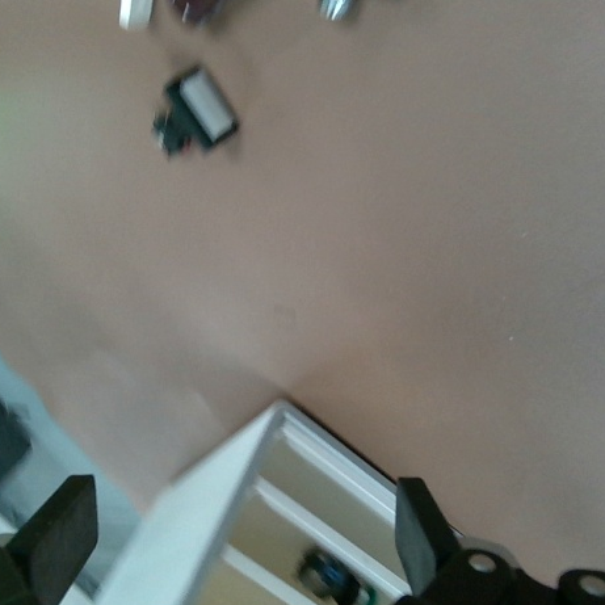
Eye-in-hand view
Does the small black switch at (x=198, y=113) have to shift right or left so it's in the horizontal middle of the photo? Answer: right
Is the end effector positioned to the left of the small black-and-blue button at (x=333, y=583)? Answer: yep
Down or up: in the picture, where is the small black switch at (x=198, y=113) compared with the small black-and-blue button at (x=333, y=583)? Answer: up
